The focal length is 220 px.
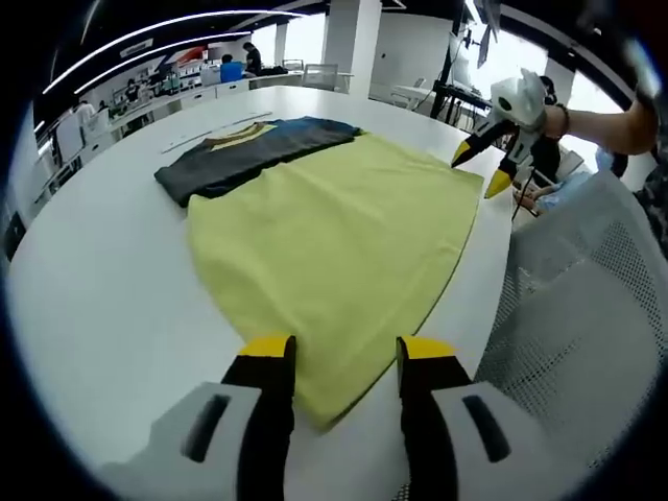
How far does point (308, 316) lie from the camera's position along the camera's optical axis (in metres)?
0.13

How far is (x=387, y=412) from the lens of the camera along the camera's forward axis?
0.09 metres

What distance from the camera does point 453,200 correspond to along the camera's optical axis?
0.24 m

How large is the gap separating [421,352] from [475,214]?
19.8 cm

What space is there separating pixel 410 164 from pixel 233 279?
0.885 feet

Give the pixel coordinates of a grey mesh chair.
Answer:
[585, 313]

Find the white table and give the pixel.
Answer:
(94,303)

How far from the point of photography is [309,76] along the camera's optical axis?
2223 mm

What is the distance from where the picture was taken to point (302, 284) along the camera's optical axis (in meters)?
0.14

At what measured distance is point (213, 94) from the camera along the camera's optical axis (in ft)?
5.04

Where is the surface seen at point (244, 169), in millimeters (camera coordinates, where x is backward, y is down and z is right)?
(-228, -90, -115)

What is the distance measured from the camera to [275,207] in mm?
195

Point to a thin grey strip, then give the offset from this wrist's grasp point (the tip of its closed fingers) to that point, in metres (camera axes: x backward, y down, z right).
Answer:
(234, 123), offset (-0.277, -0.332, -0.247)

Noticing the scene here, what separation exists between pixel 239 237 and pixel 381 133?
0.35 m

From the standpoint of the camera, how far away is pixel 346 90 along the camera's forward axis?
317.9 cm

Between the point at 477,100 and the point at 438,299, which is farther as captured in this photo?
the point at 477,100

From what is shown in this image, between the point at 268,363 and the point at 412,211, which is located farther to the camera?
the point at 412,211

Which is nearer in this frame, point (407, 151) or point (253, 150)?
point (253, 150)

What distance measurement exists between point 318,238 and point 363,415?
0.427ft

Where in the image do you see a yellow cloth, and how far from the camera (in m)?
(334, 230), 0.182 m

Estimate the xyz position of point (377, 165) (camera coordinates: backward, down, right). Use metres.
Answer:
(-0.273, -0.107, 0.044)
